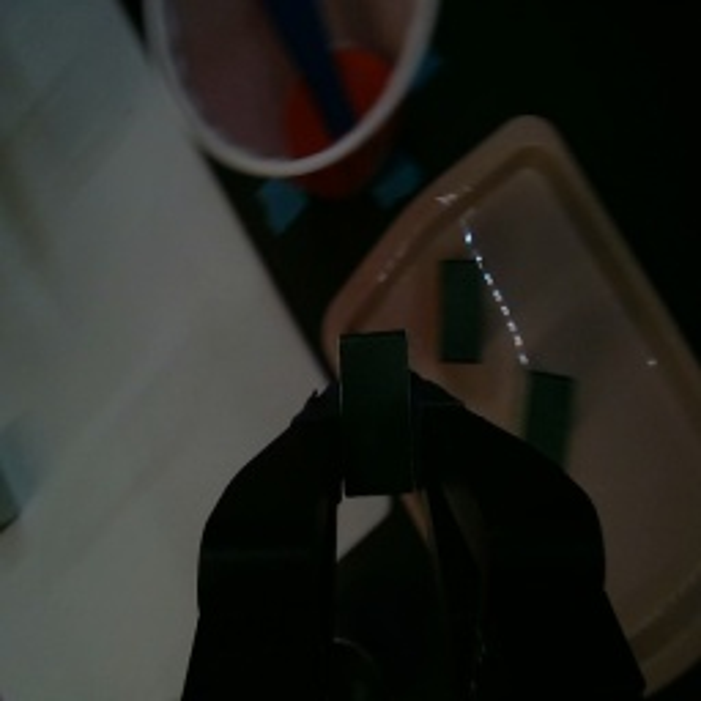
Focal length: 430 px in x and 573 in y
| camera-nearest of point [390, 45] and the pink tray @ [581, 261] | Point [390, 45] |
| direct distance the pink tray @ [581, 261]–point [45, 425] | 12.9 inches |
| range to point [434, 376] | 9.2 inches |
| farther item, point [157, 559] vs point [524, 171] | Point [157, 559] |
| depth to point [477, 45] | 9.1 inches |
| point [283, 223] observed depth | 9.7 inches |
| point [524, 171]–point [157, 559] distance | 10.7 inches |
| est. distance point [390, 45] to point [283, 223] | 3.6 inches |
